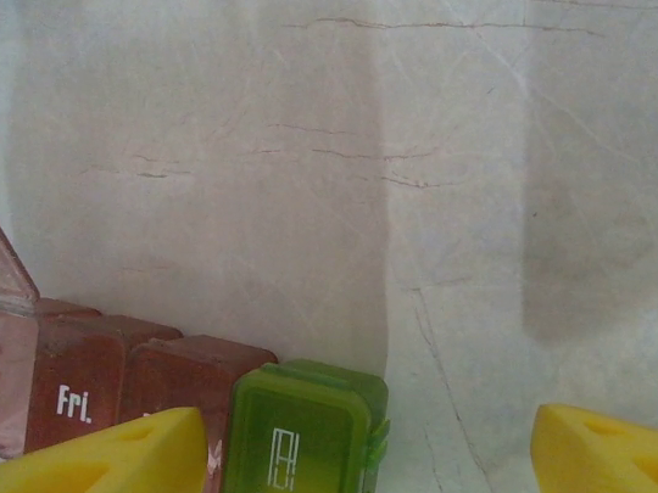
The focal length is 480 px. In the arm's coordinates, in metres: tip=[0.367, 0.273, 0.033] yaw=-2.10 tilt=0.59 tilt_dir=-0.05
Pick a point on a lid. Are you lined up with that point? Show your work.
Lid: at (3, 278)
Going straight down, the gripper lands at: (366, 432)
Offset right in the image ~ -0.089 m
Offset up in the image ~ 0.031 m
Image right, in the arm's axes = (cos(yaw), sin(yaw)) = (cos(-2.10), sin(-2.10)) = (-0.505, -0.863)
Image up, in the arm's axes = (-sin(yaw), cos(yaw)) = (0.863, -0.505)
Move = offset right * image right + offset up * image up = -0.089 * (-0.505, -0.863) + 0.031 * (0.863, -0.505) = (0.072, 0.061) m
Target = tip + move = (0.367, 0.273) + (0.072, 0.061) = (0.439, 0.334) m
Distance to move = sqrt(0.072**2 + 0.061**2) = 0.094 m
Lined up (within 0.02 m)? 0.094 >= 0.02, so no
